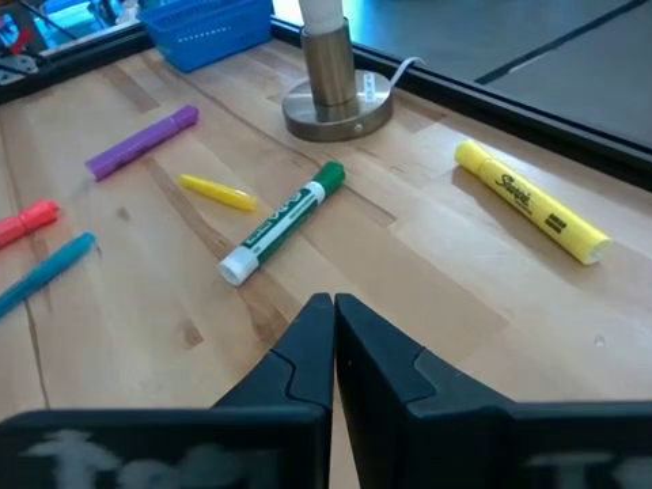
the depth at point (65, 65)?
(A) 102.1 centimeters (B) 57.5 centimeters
B
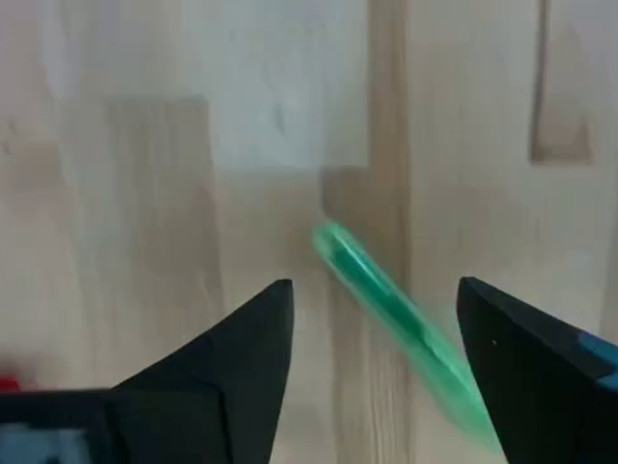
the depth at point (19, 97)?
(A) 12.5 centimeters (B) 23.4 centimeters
A
